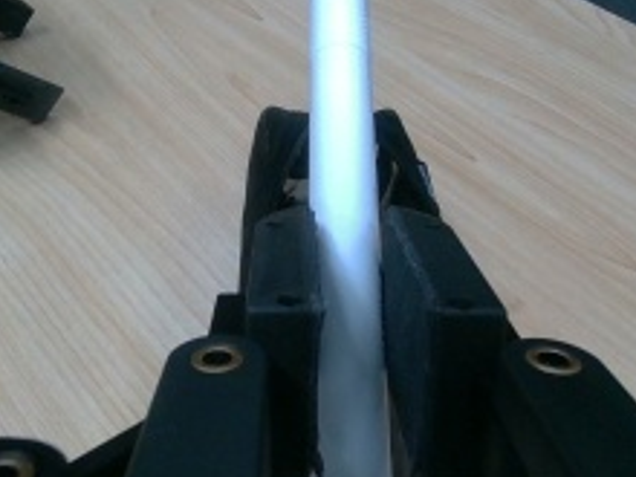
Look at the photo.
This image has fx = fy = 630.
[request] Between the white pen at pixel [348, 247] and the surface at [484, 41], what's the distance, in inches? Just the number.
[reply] 14.0
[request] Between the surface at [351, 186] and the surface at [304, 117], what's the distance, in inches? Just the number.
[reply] 6.3
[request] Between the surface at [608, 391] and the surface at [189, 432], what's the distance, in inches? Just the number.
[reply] 1.7
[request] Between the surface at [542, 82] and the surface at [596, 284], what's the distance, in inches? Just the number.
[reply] 5.9
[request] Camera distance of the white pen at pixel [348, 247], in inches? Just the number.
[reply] 4.2
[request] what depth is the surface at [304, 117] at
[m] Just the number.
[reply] 0.266
